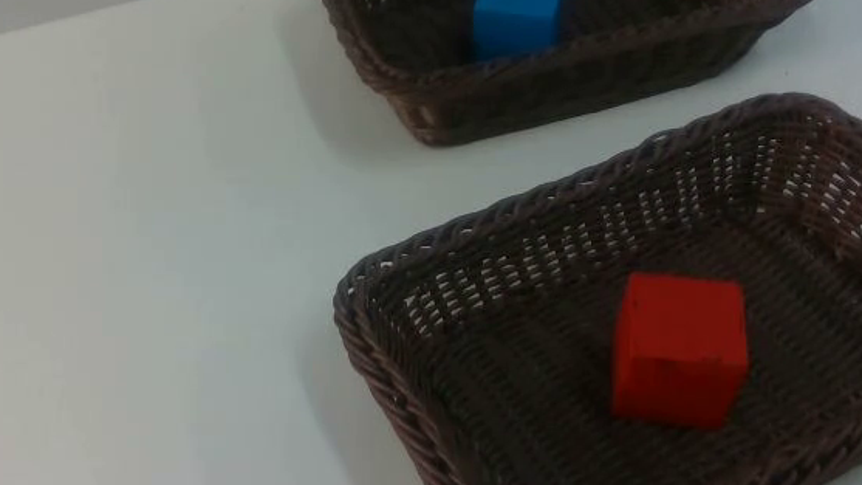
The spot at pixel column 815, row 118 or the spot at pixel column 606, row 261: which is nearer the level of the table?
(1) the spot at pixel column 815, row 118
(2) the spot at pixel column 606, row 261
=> (2) the spot at pixel column 606, row 261
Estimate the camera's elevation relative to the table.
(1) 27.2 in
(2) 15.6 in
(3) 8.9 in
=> (2) 15.6 in
